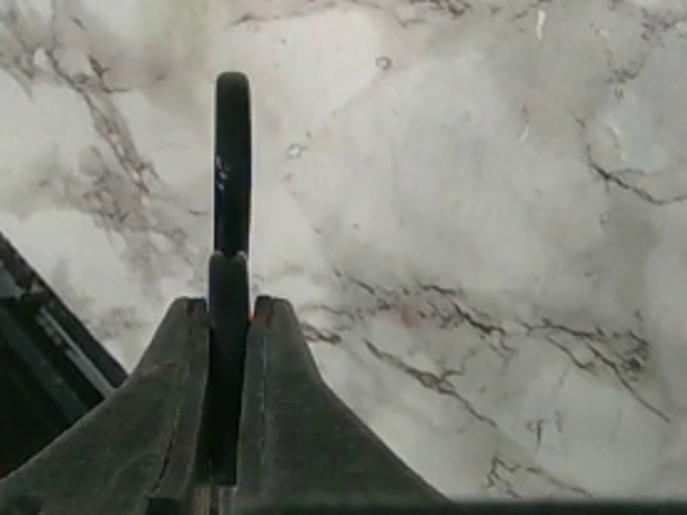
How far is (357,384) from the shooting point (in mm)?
279

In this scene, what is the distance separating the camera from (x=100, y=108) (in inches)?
15.04

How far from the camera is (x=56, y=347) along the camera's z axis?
427mm

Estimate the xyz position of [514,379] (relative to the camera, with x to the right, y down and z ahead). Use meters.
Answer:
(0.040, 0.029, 0.238)

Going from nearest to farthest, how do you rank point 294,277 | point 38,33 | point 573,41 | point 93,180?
point 573,41, point 294,277, point 93,180, point 38,33

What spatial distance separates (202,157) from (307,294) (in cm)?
6.9

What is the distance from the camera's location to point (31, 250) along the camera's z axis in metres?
0.434

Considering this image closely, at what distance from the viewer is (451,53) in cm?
24.7

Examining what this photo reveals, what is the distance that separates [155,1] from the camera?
1.144 ft

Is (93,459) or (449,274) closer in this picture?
(93,459)

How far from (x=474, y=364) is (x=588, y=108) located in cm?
7.0

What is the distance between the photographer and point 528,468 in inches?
9.31

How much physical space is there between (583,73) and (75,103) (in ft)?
0.803

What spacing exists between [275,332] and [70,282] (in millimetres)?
301

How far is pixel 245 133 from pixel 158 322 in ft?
0.711

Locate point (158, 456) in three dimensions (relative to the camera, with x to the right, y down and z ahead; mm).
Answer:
(-17, 18, 87)

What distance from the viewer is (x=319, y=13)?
0.283 m

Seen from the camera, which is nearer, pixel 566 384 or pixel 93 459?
pixel 93 459

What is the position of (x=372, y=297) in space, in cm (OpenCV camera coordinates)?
(0.7, 1.1, 27.3)

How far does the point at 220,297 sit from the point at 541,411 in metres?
0.117

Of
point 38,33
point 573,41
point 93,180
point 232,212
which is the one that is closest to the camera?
point 232,212

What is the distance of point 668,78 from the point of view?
8.04 inches

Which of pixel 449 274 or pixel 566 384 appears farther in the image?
pixel 449 274
